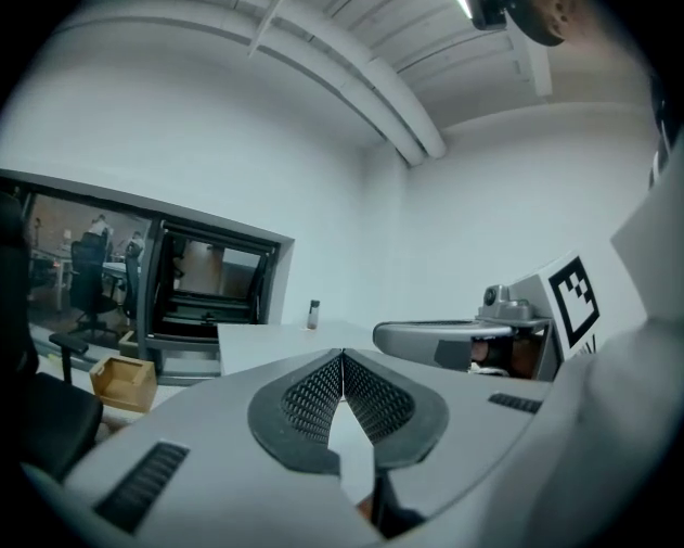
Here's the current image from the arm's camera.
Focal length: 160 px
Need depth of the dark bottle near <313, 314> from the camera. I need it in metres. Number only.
1.087
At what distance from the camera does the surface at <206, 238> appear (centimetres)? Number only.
94.6
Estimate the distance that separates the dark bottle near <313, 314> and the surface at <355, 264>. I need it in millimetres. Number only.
609
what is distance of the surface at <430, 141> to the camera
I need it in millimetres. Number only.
1057
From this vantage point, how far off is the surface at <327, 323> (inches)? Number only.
50.7
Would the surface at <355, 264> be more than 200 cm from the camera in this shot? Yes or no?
no
